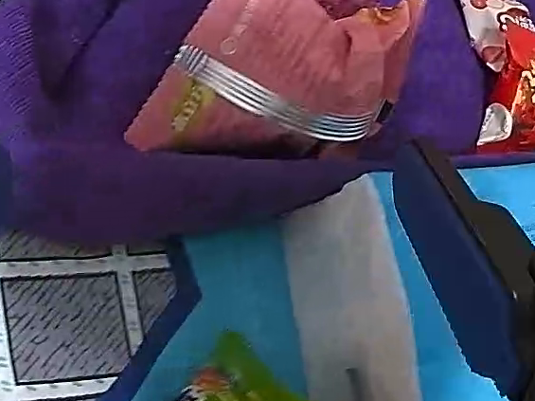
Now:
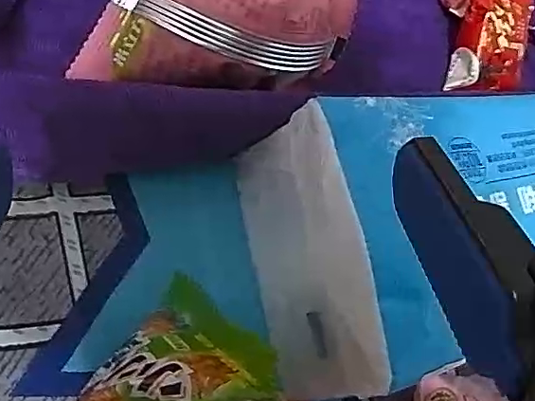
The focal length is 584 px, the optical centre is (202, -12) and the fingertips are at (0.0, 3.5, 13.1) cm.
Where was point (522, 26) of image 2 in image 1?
out of view
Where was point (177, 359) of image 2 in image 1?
out of view
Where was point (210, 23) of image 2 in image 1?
[270, 95]
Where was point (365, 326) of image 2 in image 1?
[400, 384]
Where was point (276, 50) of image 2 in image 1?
[331, 122]
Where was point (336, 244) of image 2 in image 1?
[379, 307]
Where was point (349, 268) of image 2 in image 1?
[390, 330]
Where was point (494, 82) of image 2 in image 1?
[525, 137]
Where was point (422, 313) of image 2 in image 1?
[456, 375]
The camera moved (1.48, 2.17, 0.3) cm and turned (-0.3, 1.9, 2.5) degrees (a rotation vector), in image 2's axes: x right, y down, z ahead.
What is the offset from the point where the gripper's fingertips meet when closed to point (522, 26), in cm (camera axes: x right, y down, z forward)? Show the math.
Same point in image 1: out of view, so can't triangulate
Depth: about 26.4 cm
Right of the camera: about 16.3 cm
Down from the camera: about 1.9 cm
Offset = (right, down, depth) - fingertips = (16.3, 1.9, 26.4) - (0.0, 3.5, 13.1) = (16.3, -1.6, 13.3) cm
If I closed now, would that point be between the fingertips? no
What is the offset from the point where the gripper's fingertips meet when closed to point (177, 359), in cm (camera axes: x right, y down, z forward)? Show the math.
Same point in image 1: out of view, so can't triangulate
Depth: about 11.4 cm
Right of the camera: about -0.6 cm
Down from the camera: about 8.5 cm
Offset = (right, down, depth) - fingertips = (-0.6, 8.5, 11.4) - (0.0, 3.5, 13.1) = (-0.6, 5.0, -1.7) cm
If I closed now, would that point be between the fingertips? no
